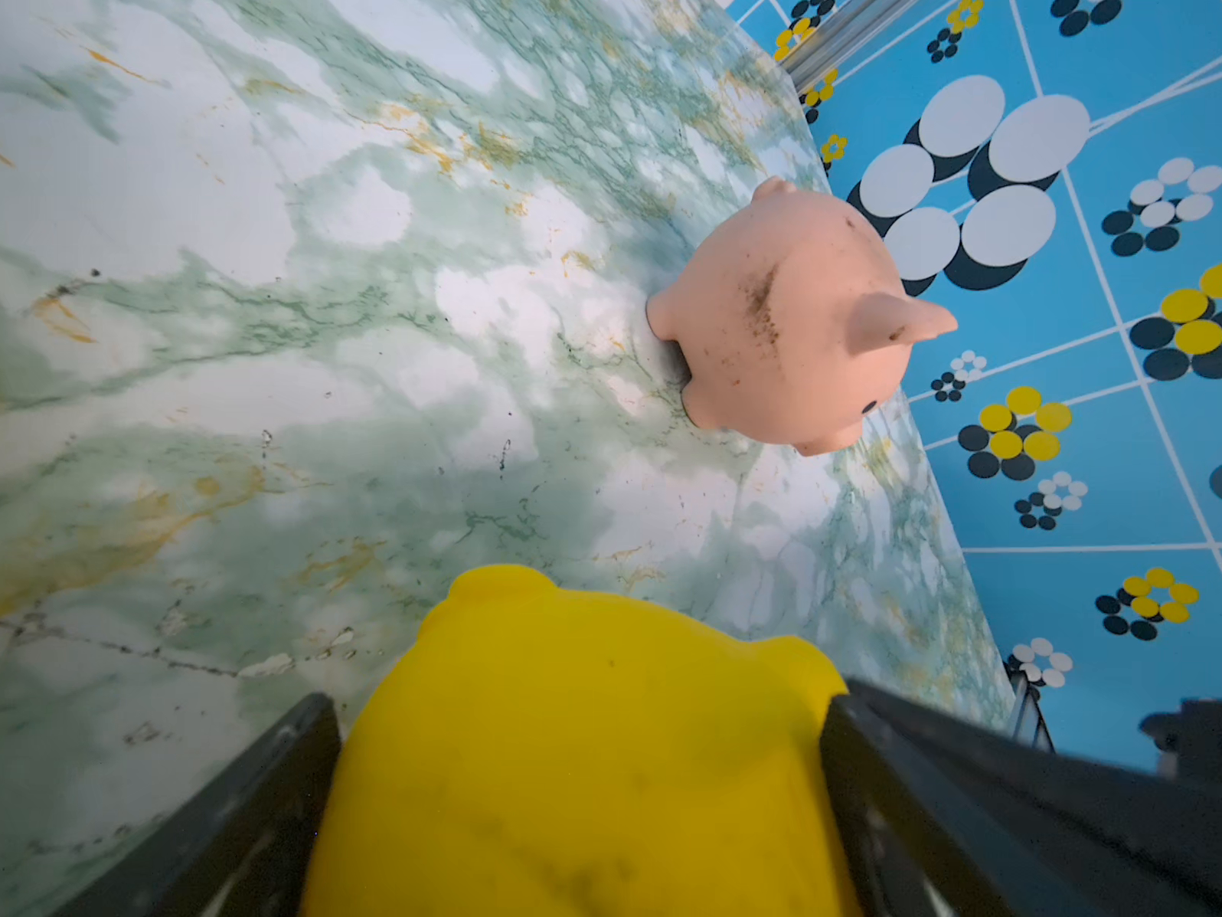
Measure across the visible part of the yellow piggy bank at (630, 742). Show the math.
True span ~ 7.7 cm
Endpoints: (347, 742), (817, 742)
Span in pixels = 817 - 347 = 470 px
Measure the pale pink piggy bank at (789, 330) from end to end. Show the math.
True span ~ 10.4 cm
Endpoints: (700, 246), (872, 407)
Span in pixels = sqrt((872 - 700)**2 + (407 - 246)**2) = 236 px
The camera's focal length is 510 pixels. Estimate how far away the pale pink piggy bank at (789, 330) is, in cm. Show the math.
Distance from the camera = focal length * true span / span in pixels = 510 * 10.4 / 236 = 22.5 cm
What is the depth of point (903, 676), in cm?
34.5
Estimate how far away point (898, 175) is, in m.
0.63
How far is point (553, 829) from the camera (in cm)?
6.9
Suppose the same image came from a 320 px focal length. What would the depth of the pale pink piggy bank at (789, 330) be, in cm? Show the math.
Distance from the camera = focal length * true span / span in pixels = 320 * 10.4 / 236 = 14.1 cm
